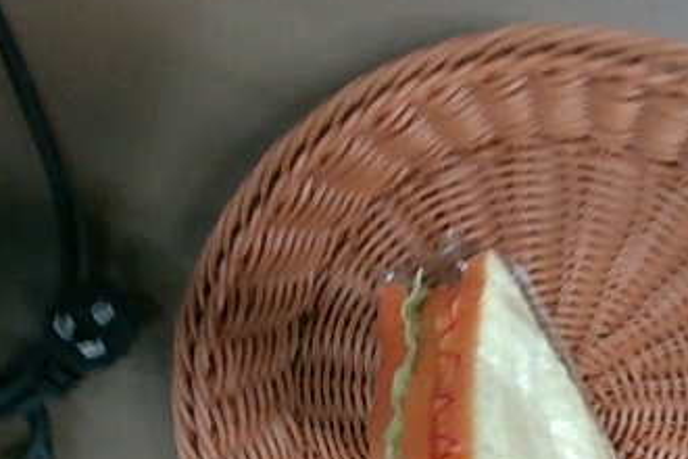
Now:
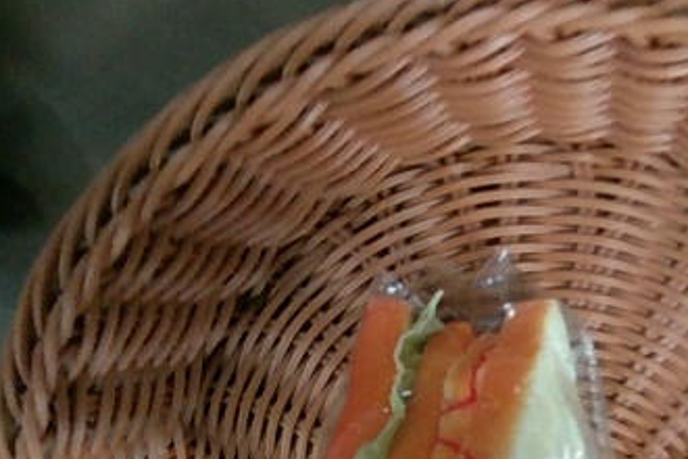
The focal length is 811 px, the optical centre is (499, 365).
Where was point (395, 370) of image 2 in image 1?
[404, 323]
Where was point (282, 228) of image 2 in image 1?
[312, 263]
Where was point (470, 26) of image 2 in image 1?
[378, 106]
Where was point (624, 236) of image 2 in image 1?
[529, 195]
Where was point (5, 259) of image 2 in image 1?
[147, 343]
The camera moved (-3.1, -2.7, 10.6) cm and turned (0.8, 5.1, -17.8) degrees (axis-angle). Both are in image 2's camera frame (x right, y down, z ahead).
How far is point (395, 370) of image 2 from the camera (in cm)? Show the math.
In image 1: (404, 323)
Lens distortion: small
With the camera's turn undone = (404, 323) rotated by (-0.8, -5.1, 17.8) degrees = (347, 295)
Parallax in y = 295 − 370 = -75 px
Pixels from centre = 295 − 365 = -70 px
Depth = (focal length × move down − pixels from centre × move ahead) ÷ parallax = (811 × (-2.7) − (-70) × 10.6) ÷ (-75) = (-2189.7 − (-742)) ÷ (-75) = -1447.7 ÷ (-75) = 19.3 cm
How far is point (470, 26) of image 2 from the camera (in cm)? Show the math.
In image 1: (378, 106)
Lens distortion: small
With the camera's turn undone = (378, 106) rotated by (-0.8, -5.1, 17.8) degrees = (390, 79)
Parallax in x = 390 − 470 = -80 px
Pixels from centre = 390 − 499 = -109 px
Depth = (focal length × move right − pixels from centre × move ahead) ÷ parallax = (811 × (-3.1) − (-109) × 10.6) ÷ (-80) = (-2514.1 − (-1155.4)) ÷ (-80) = -1358.7 ÷ (-80) = 17.0 cm
